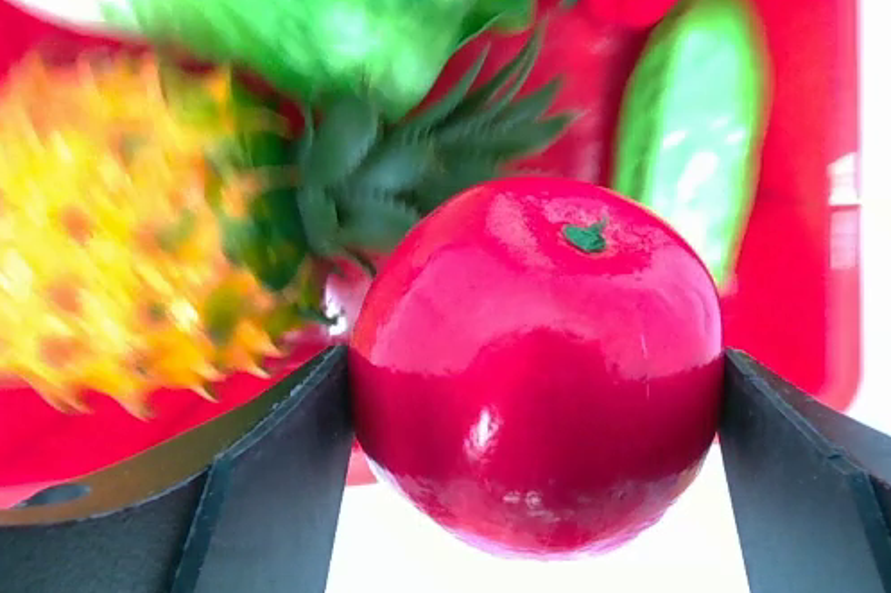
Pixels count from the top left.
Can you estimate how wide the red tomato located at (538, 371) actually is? approximately 69 millimetres
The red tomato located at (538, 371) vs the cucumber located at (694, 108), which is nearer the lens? the red tomato
